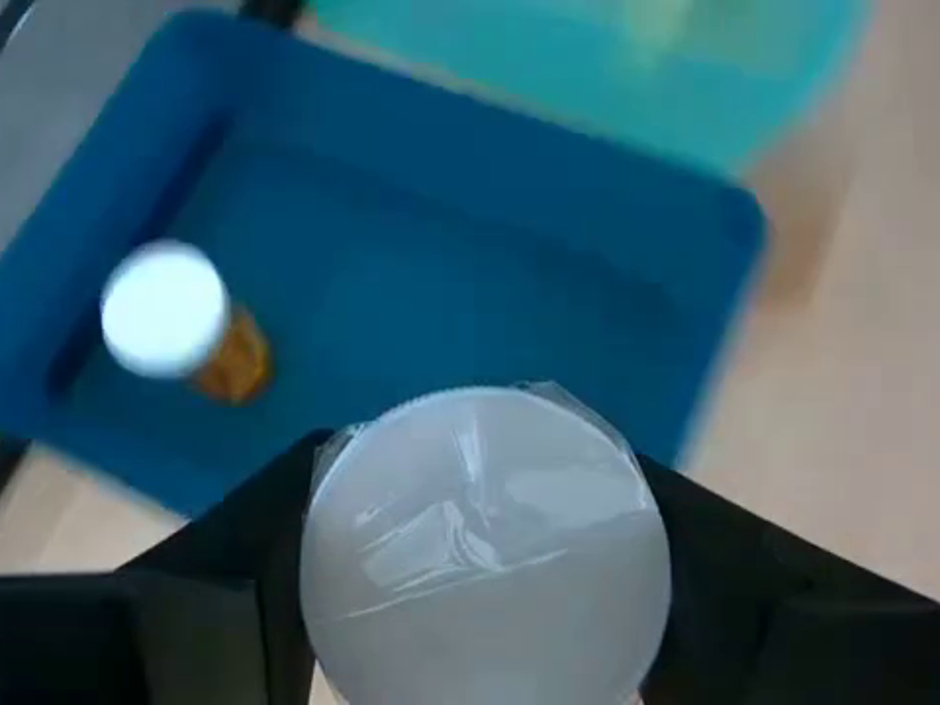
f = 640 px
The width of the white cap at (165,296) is 4 centimetres.
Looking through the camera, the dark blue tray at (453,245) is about 30 centimetres away.
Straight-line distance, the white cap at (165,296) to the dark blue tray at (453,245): 13 centimetres.
